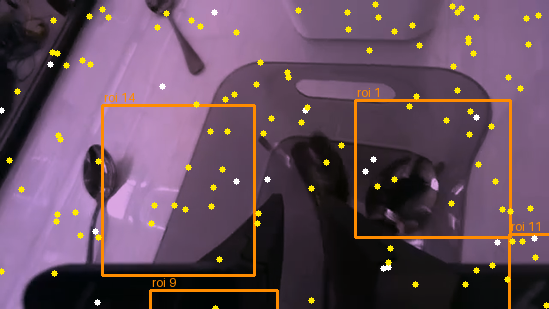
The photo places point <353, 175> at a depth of 199 mm.
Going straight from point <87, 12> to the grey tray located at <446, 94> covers 481 mm.
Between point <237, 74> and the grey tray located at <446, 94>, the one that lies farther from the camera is point <237, 74>.
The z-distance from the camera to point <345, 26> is 231 mm.
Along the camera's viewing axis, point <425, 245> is 173 mm out.
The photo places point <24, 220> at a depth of 293 mm.
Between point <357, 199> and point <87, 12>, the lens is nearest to point <357, 199>.
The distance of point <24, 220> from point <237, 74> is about 302 mm.
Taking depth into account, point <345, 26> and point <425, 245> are 178 mm apart.
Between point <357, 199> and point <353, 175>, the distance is 17 mm.
